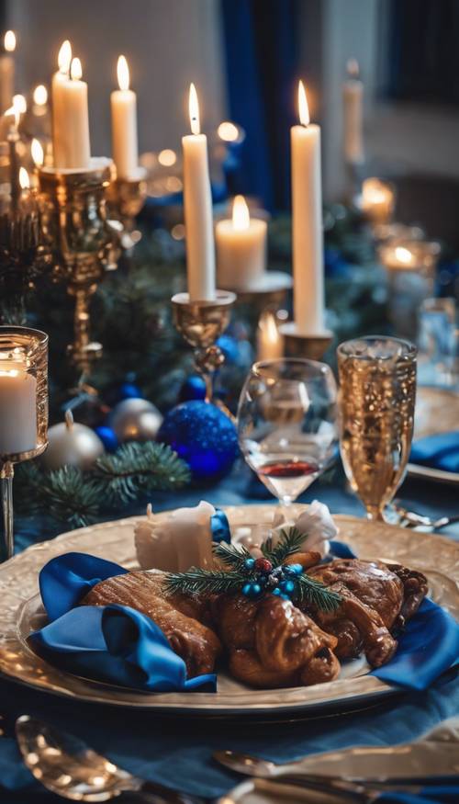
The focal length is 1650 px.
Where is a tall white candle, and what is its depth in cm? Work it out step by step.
Location: (307, 224)
Edge pixels: (300, 81), (309, 334)
Size in pixels = √((309 - 300)² + (334 - 81)²) = 253 px
Real size ≈ 26.0 cm
Depth = focal length · real size / size in pixels = 1650 · 26.0 / 253 = 169.6 cm
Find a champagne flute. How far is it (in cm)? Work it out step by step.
Location: (375, 416)
Edge pixels: (374, 517), (377, 335)
Size in pixels = √((377 - 374)² + (517 - 335)²) = 182 px
Real size ≈ 16.5 cm
Depth = focal length · real size / size in pixels = 1650 · 16.5 / 182 = 149.6 cm
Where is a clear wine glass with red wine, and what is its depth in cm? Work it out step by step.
Location: (287, 423)
Edge pixels: (285, 505), (291, 358)
Size in pixels = √((291 - 285)² + (505 - 358)²) = 147 px
Real size ≈ 13.2 cm
Depth = focal length · real size / size in pixels = 1650 · 13.2 / 147 = 148.2 cm
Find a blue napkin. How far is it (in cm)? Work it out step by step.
Location: (105, 632)
Edge pixels: (40, 581), (213, 691)
Size in pixels = √((213 - 40)² + (691 - 581)²) = 205 px
Real size ≈ 15.4 cm
Depth = focal length · real size / size in pixels = 1650 · 15.4 / 205 = 124.0 cm
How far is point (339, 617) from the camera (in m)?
1.277
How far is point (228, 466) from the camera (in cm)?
166.1
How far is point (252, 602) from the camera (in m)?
1.263
